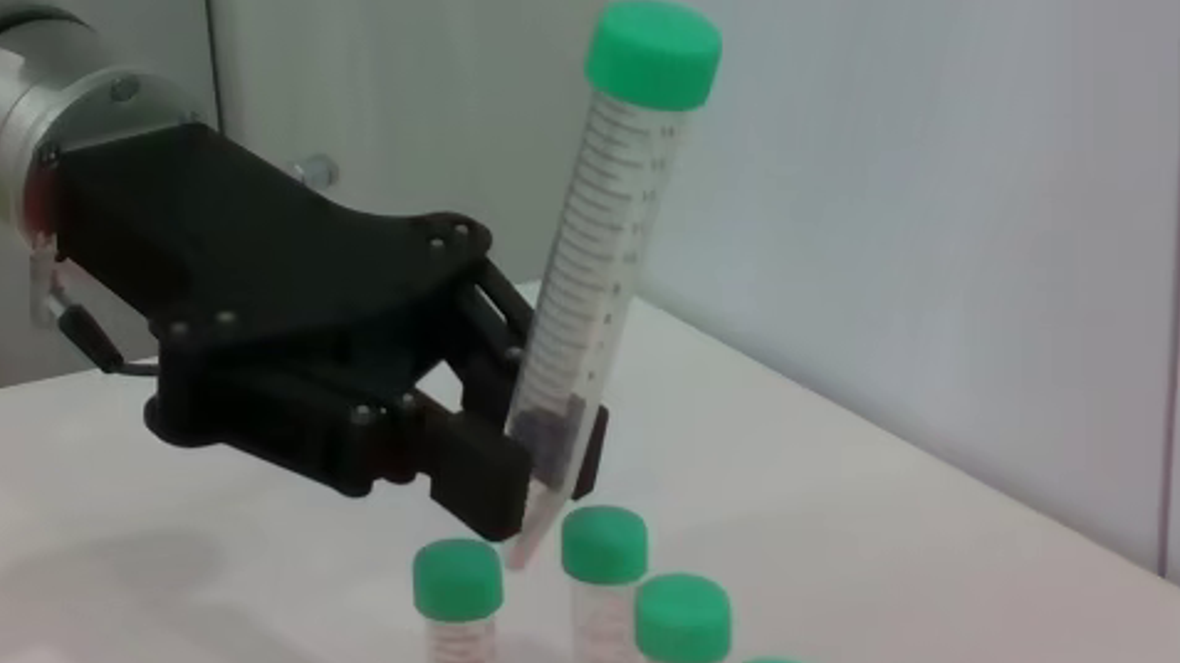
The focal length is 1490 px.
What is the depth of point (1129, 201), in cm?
57.9
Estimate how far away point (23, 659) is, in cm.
54.8
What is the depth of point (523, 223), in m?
1.488
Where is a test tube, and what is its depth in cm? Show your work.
Position in the image: (684, 612)
Opposite edges: (637, 639), (731, 639)
Apparent size = 731 - 637 = 94 px
Actual size: about 1.9 cm
Distance = focal length * actual size / apparent size = 1490 * 1.9 / 94 = 30.1 cm
